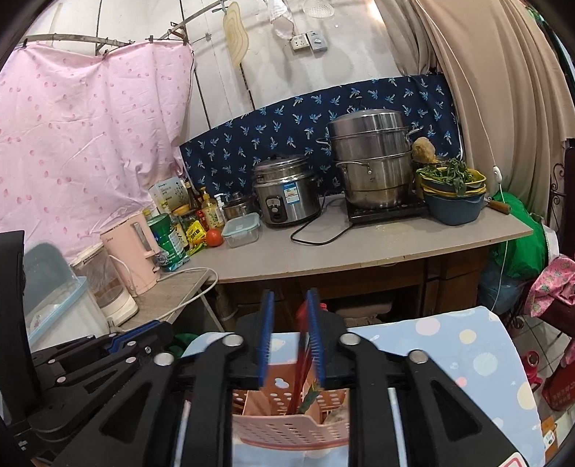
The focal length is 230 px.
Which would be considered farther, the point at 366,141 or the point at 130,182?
the point at 130,182

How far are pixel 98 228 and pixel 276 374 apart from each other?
32.88 inches

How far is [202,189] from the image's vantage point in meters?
1.02

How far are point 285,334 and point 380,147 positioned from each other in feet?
1.92

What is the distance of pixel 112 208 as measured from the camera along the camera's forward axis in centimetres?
70.9

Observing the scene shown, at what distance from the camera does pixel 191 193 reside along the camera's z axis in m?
1.07

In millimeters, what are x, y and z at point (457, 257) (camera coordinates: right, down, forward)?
(566, 75, 597)

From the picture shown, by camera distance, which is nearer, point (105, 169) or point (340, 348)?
point (340, 348)

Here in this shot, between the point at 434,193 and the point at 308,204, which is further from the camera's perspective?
the point at 308,204

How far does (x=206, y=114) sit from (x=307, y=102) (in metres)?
0.61

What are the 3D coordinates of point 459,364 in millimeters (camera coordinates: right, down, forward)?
(274, 205, 234)

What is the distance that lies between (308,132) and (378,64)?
0.57 metres

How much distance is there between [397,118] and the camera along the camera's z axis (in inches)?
23.44

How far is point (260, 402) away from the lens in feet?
0.72

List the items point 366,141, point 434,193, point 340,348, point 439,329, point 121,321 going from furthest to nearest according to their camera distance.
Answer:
point 366,141 → point 434,193 → point 121,321 → point 439,329 → point 340,348

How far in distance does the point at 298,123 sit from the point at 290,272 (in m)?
0.73

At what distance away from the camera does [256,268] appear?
0.67 m

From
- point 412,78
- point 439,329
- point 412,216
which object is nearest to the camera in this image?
point 439,329

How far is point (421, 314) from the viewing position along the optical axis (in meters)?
0.76

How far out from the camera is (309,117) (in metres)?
0.95

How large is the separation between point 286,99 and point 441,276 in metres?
0.99

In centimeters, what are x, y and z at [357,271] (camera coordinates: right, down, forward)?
(21.7, 11.7, 67.5)

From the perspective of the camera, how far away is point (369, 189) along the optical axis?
0.70m
